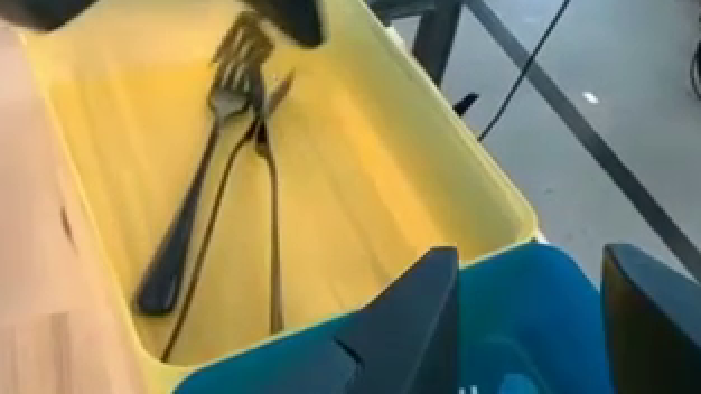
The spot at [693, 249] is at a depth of 155 centimeters.
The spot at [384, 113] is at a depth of 46 centimeters.
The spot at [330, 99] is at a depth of 47 centimeters.
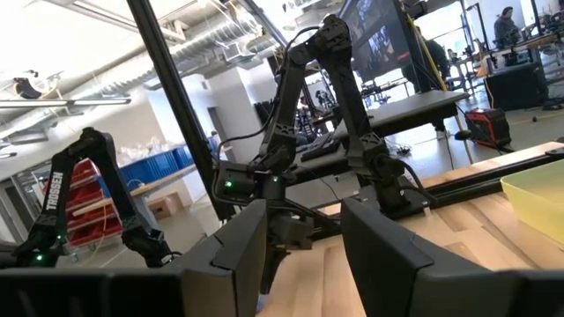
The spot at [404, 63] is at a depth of 92 centimeters.
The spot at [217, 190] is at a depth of 50 centimeters.
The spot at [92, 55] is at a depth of 390 centimeters.
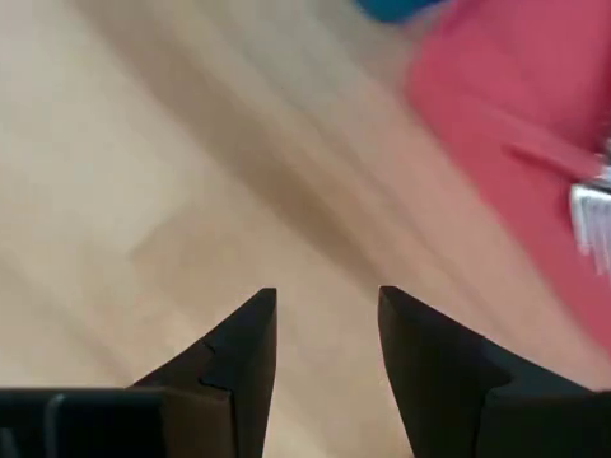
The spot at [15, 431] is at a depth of 3 centimeters.
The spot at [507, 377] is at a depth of 6 centimeters.
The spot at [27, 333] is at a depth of 21 centimeters.
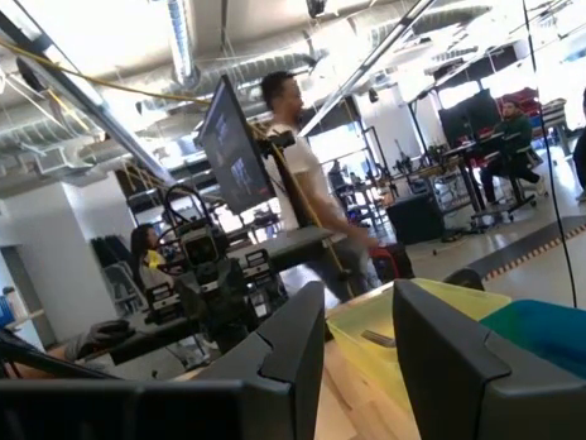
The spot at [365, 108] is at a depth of 538 centimeters.
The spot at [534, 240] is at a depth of 325 centimeters.
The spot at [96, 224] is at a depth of 537 centimeters.
